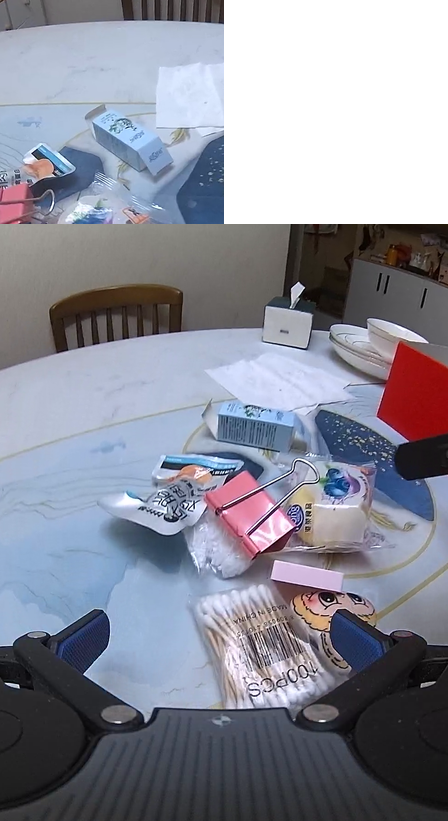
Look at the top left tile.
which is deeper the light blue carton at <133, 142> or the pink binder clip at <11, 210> The light blue carton is the farther one.
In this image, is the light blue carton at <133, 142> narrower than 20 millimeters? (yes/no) no
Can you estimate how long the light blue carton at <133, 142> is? I'd put the light blue carton at <133, 142> at 97 millimeters.
